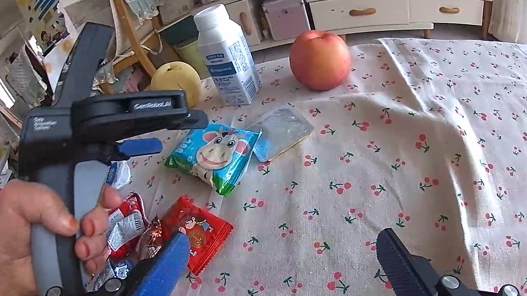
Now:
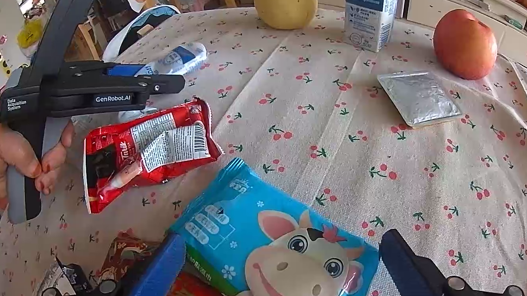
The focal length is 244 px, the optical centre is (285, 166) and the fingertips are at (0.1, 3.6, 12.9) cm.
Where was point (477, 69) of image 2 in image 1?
[332, 77]
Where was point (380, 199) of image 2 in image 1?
[253, 224]
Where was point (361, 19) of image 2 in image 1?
[226, 85]
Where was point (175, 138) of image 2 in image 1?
[124, 225]
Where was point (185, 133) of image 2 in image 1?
[128, 220]
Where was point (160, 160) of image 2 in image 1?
[120, 242]
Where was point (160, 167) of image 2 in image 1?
[121, 246]
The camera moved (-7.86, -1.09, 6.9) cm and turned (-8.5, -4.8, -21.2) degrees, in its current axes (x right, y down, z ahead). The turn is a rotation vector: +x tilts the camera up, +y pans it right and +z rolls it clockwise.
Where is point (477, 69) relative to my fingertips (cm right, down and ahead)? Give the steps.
Match in image 1: (332, 77)
Lens distortion: too large to triangulate
Depth by eye: about 17.5 cm
Right of the camera: about 19.6 cm
Down from the camera: about -9.9 cm
Offset = (right, down, depth) - fingertips = (19.6, -9.9, 17.5) - (0.1, 3.6, 12.9) = (19.5, -13.5, 4.6) cm
Between the fingers? no
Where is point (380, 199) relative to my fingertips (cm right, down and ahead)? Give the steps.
Match in image 1: (253, 224)
Lens distortion: small
Without the rotation = (253, 224) rotated by (8.5, 4.8, 21.2) degrees = (262, 176)
Shift in x = 262 - 380 = -118 px
Pixels from centre = 262 - 285 = -23 px
Depth = (focal length * move right - pixels from centre * move ahead) / shift = (244 * (-7.86) - (-23) * 6.9) / (-118) = (-1917.84 - (-158.7)) / (-118) = -1759.14 / (-118) = 14.9 cm
Right of the camera: about 6.2 cm
Down from the camera: about 2.2 cm
Offset = (right, down, depth) - fingertips = (6.2, 2.2, 14.9) - (0.1, 3.6, 12.9) = (6.1, -1.4, 2.0) cm
Between the fingers? no
